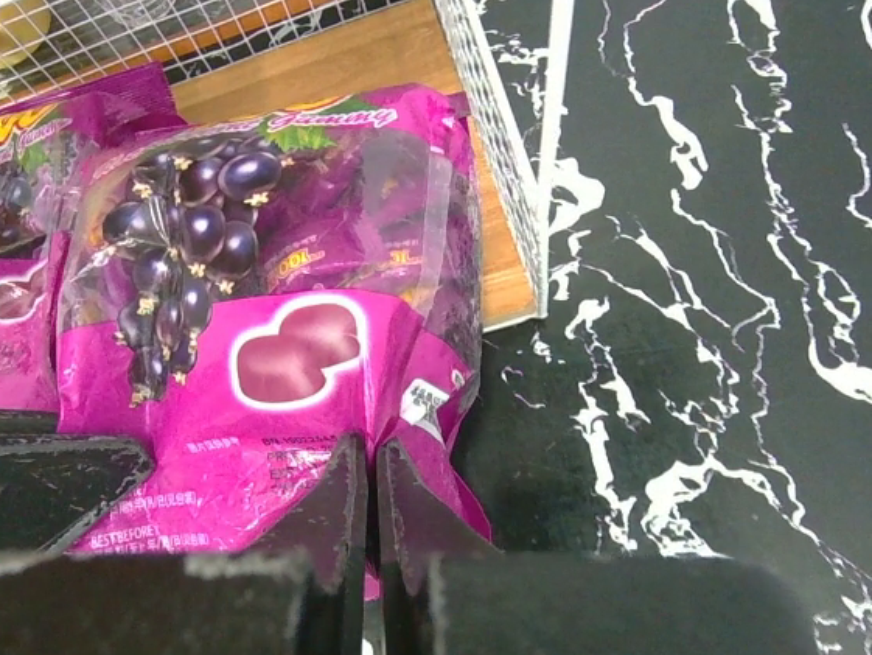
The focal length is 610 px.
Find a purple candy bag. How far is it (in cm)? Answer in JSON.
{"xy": [269, 294], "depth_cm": 13.9}
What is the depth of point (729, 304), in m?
0.25
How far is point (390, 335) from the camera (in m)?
0.13
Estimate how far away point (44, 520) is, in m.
0.14
